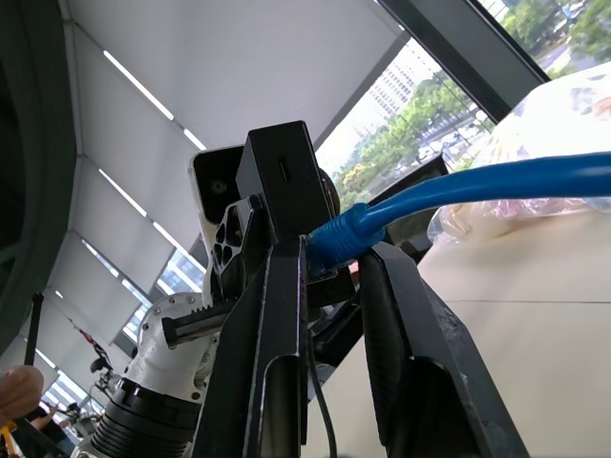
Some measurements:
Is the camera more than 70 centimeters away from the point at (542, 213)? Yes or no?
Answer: no
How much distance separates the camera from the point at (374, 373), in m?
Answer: The distance between the lens and the point at (374, 373) is 0.071 meters.
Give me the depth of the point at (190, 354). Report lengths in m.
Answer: The range from the camera to the point at (190, 354) is 0.234 meters.
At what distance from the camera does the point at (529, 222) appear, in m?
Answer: In camera coordinates, the point at (529, 222) has a depth of 0.433 meters.
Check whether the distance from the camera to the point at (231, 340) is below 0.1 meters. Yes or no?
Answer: yes
